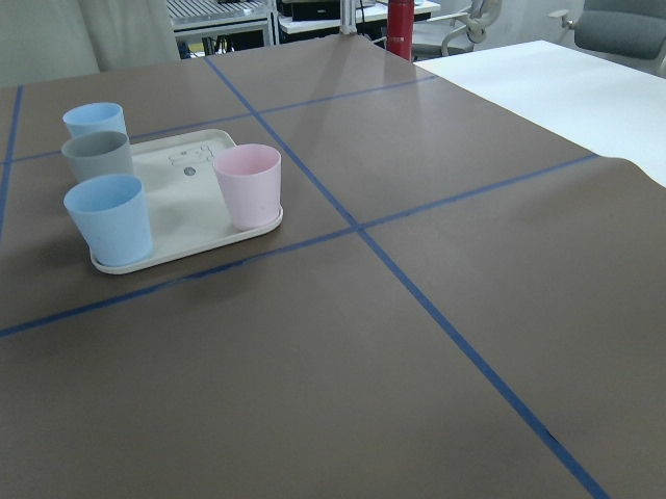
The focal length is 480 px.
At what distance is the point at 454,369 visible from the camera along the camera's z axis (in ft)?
1.34

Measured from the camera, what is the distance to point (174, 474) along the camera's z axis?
34.2 cm

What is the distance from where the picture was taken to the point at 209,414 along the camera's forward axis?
0.38 m

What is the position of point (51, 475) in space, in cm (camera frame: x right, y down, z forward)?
(-20.3, 16.4, 34.4)

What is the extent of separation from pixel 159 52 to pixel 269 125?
100.0 cm

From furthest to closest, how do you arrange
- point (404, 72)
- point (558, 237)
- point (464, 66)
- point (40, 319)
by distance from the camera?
point (464, 66), point (404, 72), point (558, 237), point (40, 319)

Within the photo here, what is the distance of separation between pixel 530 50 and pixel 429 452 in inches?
56.75

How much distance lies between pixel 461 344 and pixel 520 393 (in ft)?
0.21

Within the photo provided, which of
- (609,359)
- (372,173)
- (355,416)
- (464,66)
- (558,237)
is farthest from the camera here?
(464,66)

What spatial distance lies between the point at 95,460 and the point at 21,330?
18.1cm

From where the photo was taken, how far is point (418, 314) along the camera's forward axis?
46.1cm

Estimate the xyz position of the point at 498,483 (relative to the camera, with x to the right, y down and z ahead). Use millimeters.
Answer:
(113, 163, 331)

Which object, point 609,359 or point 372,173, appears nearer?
point 609,359

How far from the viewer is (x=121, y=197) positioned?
0.52 m

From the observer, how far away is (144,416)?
0.38 meters

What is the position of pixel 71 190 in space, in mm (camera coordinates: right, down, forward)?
(-268, -58, 490)

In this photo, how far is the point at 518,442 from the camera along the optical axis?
1.163 feet

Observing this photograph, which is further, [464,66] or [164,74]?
[464,66]

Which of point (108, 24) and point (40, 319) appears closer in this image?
point (40, 319)

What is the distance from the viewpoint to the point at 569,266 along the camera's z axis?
1.671 feet

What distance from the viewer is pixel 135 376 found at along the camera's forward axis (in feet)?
1.35

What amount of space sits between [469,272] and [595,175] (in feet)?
0.95

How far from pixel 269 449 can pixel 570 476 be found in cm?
21.4
